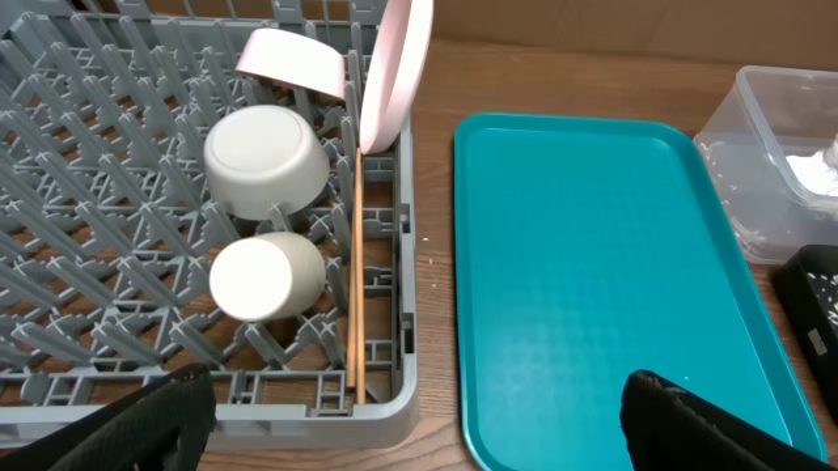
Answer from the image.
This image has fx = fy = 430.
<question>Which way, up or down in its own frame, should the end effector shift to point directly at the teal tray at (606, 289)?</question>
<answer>Down</answer>
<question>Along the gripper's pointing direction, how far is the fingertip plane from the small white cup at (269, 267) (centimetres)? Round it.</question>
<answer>18 cm</answer>
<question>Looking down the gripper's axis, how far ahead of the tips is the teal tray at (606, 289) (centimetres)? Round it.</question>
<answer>29 cm</answer>
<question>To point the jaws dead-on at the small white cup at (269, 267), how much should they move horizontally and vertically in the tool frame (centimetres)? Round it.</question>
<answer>Left by 10 cm, down by 8 cm</answer>
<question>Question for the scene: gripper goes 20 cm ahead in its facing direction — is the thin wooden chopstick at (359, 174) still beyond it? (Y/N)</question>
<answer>Y</answer>
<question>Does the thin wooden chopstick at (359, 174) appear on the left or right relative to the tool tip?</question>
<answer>Left</answer>
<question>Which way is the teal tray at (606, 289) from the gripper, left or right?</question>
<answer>Right</answer>
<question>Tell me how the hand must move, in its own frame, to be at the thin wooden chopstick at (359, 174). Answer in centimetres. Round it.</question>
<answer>Left by 6 cm, down by 6 cm, forward by 33 cm</answer>
